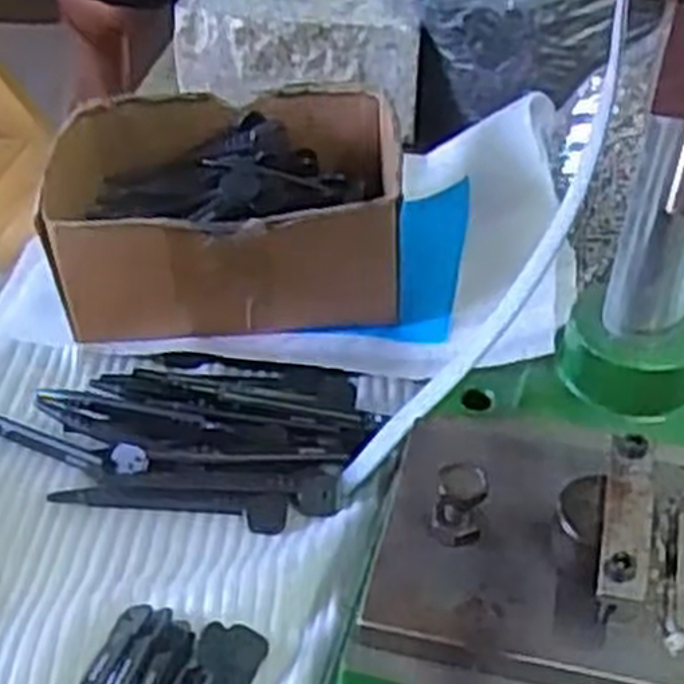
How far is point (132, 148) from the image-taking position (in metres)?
0.55

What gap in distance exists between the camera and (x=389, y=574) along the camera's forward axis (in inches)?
13.96

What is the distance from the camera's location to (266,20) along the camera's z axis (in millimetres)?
595

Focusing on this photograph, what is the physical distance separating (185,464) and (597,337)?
0.579 ft

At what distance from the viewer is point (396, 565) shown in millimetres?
358

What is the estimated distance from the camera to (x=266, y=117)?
556 millimetres

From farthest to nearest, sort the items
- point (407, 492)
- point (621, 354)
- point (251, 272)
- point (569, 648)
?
point (251, 272) → point (621, 354) → point (407, 492) → point (569, 648)

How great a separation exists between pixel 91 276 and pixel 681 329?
25.3 centimetres

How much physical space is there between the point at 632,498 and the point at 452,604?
6.9 centimetres

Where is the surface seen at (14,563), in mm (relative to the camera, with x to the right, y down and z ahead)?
(-129, 87, 413)

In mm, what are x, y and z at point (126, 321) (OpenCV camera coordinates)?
(-100, -9, 495)

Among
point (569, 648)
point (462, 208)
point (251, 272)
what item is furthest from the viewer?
point (462, 208)

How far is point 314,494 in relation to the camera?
436mm

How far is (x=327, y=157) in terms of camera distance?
22.36 inches

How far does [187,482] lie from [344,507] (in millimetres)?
65

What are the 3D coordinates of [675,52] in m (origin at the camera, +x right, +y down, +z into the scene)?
(0.072, -0.062, 0.237)

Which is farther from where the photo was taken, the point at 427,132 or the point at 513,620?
the point at 427,132

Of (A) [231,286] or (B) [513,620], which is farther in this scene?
(A) [231,286]

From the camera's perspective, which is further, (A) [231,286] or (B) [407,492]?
(A) [231,286]

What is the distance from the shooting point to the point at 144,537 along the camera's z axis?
424 millimetres

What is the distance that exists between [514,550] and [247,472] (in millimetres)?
126

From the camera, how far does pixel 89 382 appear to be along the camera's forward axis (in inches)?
19.25

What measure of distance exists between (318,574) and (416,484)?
5.7 centimetres
